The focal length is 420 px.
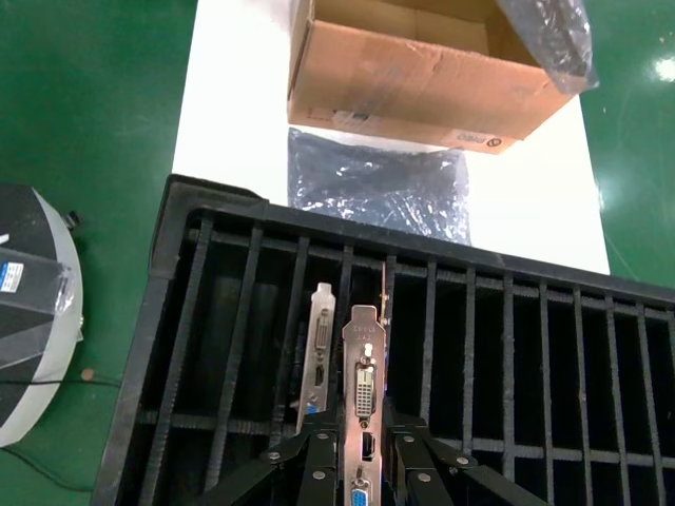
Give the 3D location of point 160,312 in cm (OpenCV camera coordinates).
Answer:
(-12.9, 4.1, 29.6)

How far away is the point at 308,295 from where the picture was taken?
0.36 m

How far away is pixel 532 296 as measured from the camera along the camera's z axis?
406 mm

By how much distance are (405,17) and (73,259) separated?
2.656 ft

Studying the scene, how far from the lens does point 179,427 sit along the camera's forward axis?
298 mm

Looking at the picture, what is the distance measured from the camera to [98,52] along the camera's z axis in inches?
49.15

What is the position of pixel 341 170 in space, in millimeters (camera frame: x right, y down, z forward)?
(2, -105, 507)

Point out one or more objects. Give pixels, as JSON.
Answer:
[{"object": "bracketed dark graphics card", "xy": [365, 381]}]

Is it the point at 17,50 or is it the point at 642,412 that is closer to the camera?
the point at 642,412

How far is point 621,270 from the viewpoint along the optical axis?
1.52m

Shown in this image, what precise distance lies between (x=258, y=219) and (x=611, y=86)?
2018 millimetres

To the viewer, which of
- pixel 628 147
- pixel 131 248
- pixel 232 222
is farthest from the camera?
pixel 628 147

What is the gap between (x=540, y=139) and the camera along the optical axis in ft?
2.01

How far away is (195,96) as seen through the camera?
49.3cm

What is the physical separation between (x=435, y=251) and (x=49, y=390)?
0.86 metres

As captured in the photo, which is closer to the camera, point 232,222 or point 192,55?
point 232,222

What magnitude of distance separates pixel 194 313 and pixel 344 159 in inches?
10.90

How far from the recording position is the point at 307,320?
1.139 ft
